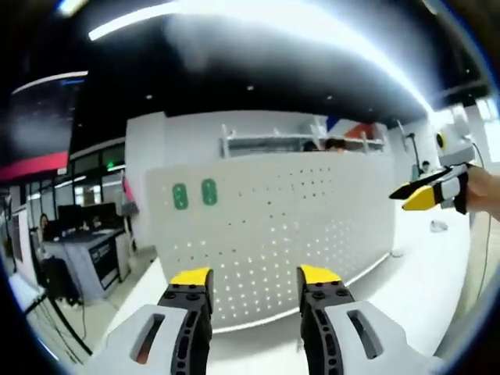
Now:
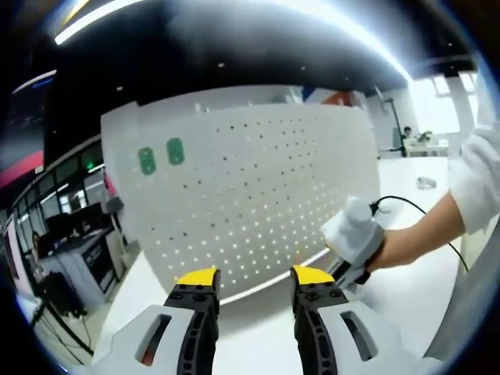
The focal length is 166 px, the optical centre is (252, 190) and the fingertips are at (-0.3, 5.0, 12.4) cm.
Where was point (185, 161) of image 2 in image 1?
[217, 203]
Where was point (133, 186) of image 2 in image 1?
[164, 217]
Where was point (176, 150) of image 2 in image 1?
[210, 191]
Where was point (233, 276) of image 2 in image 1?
[237, 303]
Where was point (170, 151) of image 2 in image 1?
[204, 192]
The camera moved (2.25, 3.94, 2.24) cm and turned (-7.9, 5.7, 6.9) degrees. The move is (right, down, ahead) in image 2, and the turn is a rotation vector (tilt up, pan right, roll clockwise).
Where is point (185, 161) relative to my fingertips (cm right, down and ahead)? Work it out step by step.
Same point in image 1: (217, 203)
Lens distortion: too large to triangulate
Estimated depth ≈ 25.4 cm
Right of the camera ≈ -11.0 cm
Down from the camera ≈ -4.8 cm
From the fingertips = (right, down, depth) - fingertips = (-11.0, -4.8, 25.4) - (-0.3, 5.0, 12.4) = (-10.7, -9.8, 13.0) cm
Would the fingertips close on that exact spot? no
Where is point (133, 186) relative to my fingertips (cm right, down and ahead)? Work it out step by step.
Same point in image 1: (164, 217)
Lens distortion: too large to triangulate
Estimated depth ≈ 22.3 cm
Right of the camera ≈ -19.5 cm
Down from the camera ≈ -0.7 cm
From the fingertips = (right, down, depth) - fingertips = (-19.5, -0.7, 22.3) - (-0.3, 5.0, 12.4) = (-19.2, -5.7, 9.9) cm
Would the fingertips close on that exact spot? no
